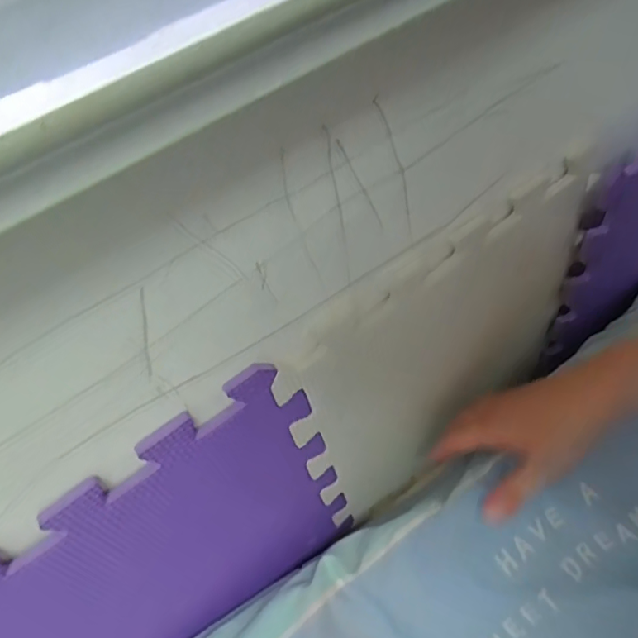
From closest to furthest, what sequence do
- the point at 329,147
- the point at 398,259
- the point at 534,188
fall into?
the point at 329,147 < the point at 398,259 < the point at 534,188

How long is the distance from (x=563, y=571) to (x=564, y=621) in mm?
35

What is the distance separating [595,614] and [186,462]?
331 millimetres

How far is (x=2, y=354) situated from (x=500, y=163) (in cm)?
35.9

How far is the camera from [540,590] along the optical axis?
1.328ft

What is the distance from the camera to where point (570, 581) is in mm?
414

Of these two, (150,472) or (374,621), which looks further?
(374,621)

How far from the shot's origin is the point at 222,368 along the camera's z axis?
30.7cm

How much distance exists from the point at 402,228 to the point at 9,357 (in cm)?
22.7

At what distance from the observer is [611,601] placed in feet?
1.322

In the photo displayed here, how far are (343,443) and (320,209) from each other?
0.218m

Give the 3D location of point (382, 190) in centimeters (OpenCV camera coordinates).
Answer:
(3.6, -7.2, 29.8)

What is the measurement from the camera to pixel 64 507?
0.929 feet

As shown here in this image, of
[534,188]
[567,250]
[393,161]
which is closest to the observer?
[393,161]

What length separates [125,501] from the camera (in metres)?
0.306

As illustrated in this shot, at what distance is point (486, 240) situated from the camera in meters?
0.385

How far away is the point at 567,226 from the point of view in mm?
446

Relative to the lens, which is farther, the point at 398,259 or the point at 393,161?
the point at 398,259

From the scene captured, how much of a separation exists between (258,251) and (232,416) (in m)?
0.110

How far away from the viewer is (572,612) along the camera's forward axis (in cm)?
40.3

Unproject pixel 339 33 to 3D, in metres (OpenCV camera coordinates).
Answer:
(0.008, -0.113, 0.210)

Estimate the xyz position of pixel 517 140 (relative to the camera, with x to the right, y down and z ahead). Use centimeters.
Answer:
(14.5, -13.1, 38.7)

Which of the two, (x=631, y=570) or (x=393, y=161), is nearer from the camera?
(x=393, y=161)
